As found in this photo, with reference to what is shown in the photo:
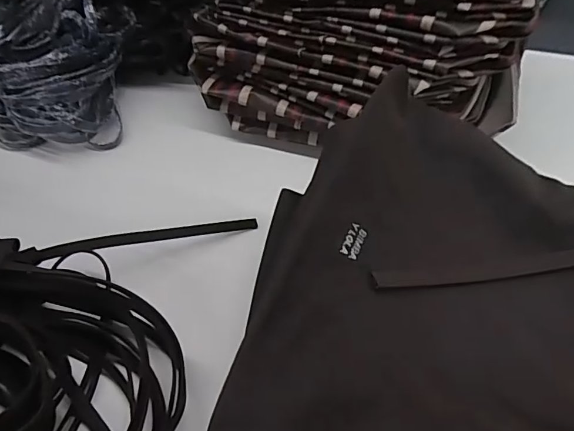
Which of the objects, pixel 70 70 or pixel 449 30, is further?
pixel 70 70

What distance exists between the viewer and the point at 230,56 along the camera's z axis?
0.776m

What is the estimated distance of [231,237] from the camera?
683 millimetres

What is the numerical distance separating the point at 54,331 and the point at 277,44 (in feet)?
1.760

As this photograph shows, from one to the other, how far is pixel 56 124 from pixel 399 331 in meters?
0.691

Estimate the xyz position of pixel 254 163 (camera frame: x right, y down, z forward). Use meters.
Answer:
(-0.061, -0.091, 0.797)

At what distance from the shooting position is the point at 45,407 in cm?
44.0

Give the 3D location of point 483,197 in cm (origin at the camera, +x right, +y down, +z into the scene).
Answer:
(18.0, -1.6, 45.8)

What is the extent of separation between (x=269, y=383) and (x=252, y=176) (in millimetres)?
513

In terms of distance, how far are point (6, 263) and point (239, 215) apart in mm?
341

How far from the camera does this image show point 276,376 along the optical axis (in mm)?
295

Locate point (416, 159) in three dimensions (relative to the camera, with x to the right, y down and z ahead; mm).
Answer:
(118, -51, 450)

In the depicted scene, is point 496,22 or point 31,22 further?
point 31,22

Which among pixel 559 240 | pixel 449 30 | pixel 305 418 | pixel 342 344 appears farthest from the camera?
pixel 449 30

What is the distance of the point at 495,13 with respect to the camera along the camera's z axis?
0.678 metres

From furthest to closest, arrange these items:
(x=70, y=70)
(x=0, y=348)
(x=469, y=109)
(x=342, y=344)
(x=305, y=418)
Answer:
(x=70, y=70)
(x=469, y=109)
(x=0, y=348)
(x=342, y=344)
(x=305, y=418)

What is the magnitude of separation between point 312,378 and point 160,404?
26.4cm

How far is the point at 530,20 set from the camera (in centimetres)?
68.3

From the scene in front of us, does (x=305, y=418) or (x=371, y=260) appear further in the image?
(x=371, y=260)

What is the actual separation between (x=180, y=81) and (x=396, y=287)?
2.560 ft

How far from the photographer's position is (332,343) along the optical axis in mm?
322

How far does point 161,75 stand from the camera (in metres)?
0.989

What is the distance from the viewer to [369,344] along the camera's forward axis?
1.092 ft
